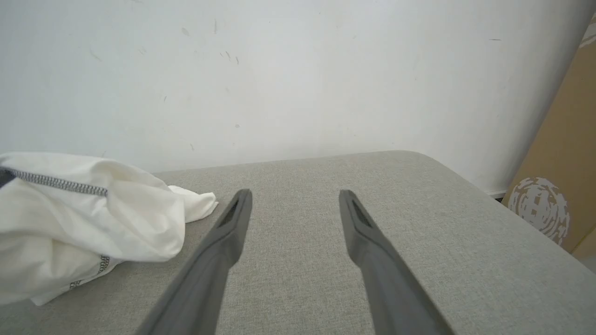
* **depth reading for the surface at (41, 125):** 51.8 centimetres
* **depth at the surface at (144, 59):** 48.1 centimetres
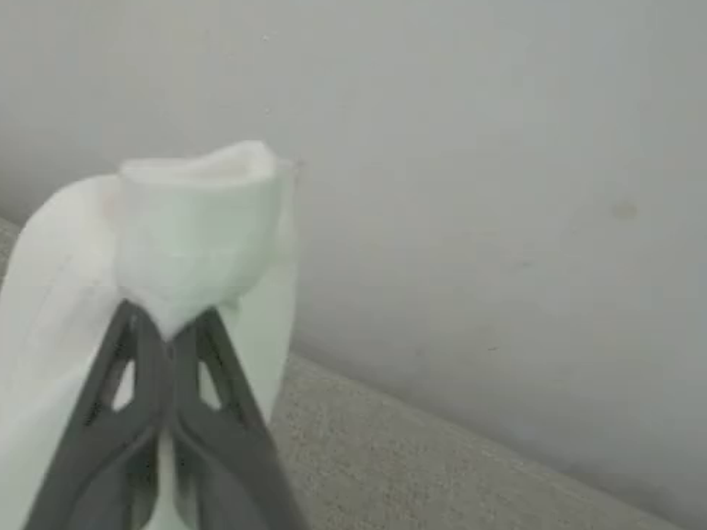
* **depth reading for the surface at (478, 105):** 27.9 centimetres
* **depth at the surface at (346, 73):** 28.0 centimetres
